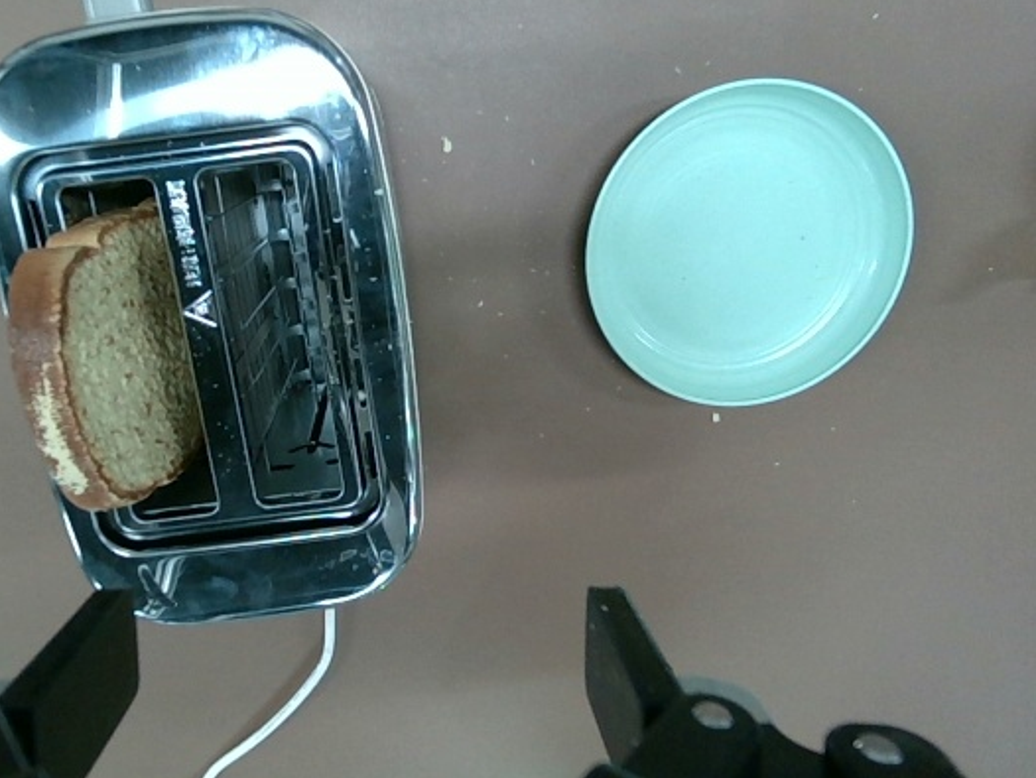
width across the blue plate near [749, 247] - 0.20 meters
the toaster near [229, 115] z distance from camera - 0.27 meters
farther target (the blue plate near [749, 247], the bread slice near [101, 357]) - the blue plate
